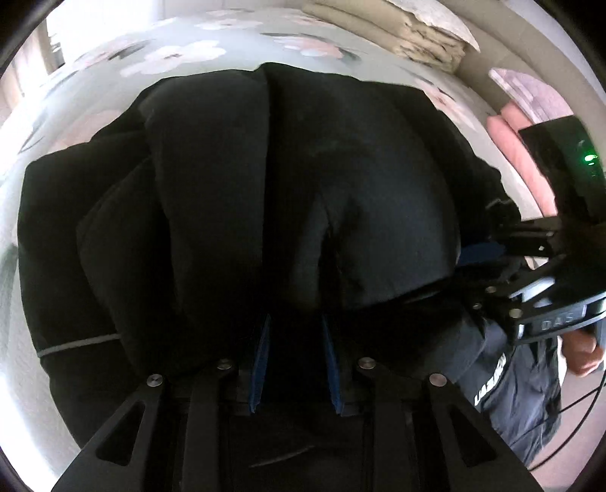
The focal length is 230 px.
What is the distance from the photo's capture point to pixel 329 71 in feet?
1.066

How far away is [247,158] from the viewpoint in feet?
0.320

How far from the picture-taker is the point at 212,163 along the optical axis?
9.1cm

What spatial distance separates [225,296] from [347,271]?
59 millimetres

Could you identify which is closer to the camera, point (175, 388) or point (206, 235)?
point (175, 388)

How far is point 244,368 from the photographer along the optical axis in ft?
0.253

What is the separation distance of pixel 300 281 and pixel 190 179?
0.068 meters

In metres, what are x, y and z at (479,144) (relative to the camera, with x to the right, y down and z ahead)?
(0.426, -0.268, 0.379)

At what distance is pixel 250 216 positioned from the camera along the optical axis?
0.100 meters

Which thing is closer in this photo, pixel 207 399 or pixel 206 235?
pixel 207 399

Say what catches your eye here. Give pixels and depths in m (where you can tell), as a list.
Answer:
- black jacket (303, 181): 0.106 m
- floral bed (113, 72)

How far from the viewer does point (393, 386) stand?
64 millimetres

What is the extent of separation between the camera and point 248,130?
97 millimetres

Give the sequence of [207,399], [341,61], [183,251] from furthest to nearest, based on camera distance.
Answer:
[341,61]
[183,251]
[207,399]

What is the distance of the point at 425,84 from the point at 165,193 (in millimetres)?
726

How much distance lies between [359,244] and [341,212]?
0.059 feet

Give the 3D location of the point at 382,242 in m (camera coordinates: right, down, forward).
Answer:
(0.041, -0.007, 0.112)

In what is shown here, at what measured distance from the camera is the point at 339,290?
0.372ft
